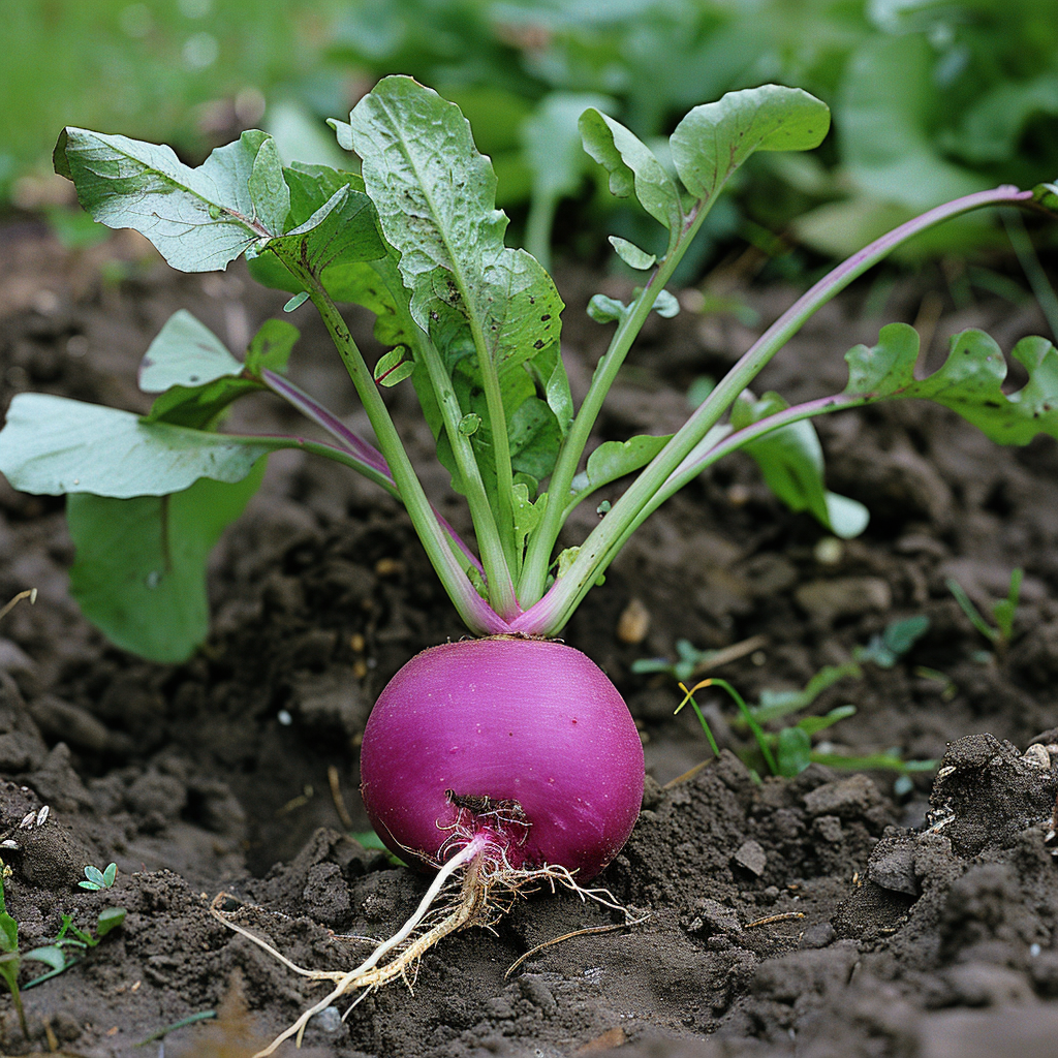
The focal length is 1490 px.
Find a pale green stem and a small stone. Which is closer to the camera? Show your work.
Pale green stem: pixel (717, 406), depth ~ 43.4 cm
Small stone: pixel (843, 597), depth ~ 54.2 cm
Comparison: 43.4 < 54.2
Answer: pale green stem
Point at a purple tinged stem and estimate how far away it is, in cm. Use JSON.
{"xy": [354, 446], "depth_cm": 45.8}
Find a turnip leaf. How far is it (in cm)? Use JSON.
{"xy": [464, 284], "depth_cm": 40.8}
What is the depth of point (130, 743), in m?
0.497
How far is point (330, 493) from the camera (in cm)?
60.4
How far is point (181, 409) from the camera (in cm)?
47.9
